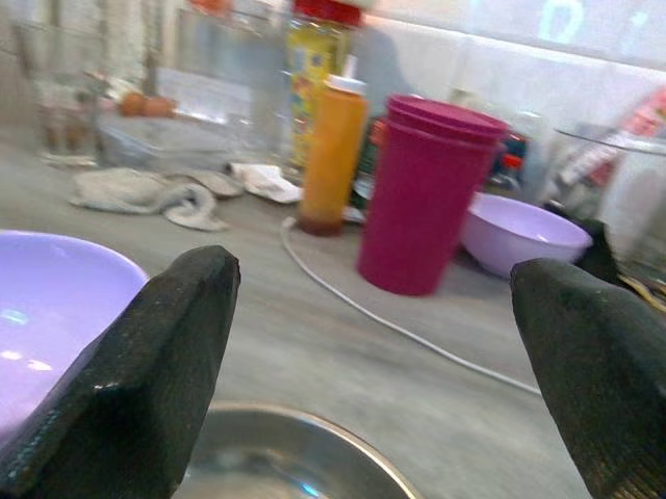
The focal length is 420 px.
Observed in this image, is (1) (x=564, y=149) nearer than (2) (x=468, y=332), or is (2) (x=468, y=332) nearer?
(2) (x=468, y=332)

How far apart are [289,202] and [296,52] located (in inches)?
8.79

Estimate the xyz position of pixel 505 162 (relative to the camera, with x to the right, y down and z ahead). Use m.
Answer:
(0.223, -0.107, 0.545)

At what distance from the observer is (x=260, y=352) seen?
277 millimetres

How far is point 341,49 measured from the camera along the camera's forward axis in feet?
1.92

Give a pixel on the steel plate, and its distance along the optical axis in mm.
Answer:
(291, 457), 188 mm

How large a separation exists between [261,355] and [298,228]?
0.22m

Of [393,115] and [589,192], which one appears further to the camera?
[589,192]

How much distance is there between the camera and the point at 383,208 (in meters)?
0.37

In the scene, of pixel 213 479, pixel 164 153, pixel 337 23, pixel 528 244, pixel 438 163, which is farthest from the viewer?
pixel 337 23

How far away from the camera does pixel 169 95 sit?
72.3 cm

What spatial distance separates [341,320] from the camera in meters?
0.33

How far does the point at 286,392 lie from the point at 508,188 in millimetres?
435

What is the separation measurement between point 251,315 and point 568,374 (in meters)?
0.26

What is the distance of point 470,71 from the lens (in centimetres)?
62.9

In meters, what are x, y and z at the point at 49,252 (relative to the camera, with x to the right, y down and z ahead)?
(-0.158, 0.004, 0.234)

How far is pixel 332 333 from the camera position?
12.34 inches

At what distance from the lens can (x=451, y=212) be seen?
0.36 m
